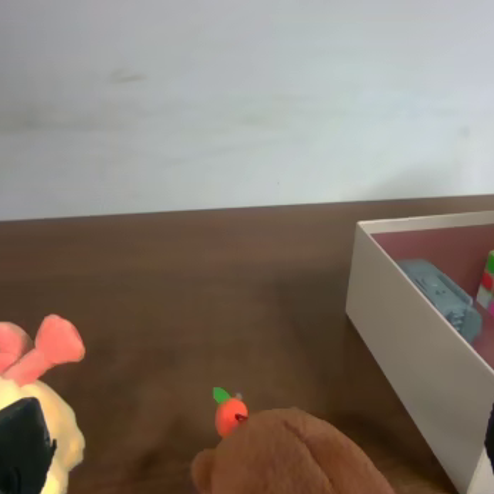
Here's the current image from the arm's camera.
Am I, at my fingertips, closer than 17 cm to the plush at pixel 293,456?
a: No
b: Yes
b
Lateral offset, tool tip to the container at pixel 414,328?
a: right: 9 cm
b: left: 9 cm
a
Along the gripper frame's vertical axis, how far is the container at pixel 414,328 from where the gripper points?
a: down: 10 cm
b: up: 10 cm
a
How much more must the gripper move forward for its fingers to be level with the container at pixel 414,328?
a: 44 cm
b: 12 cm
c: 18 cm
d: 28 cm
c
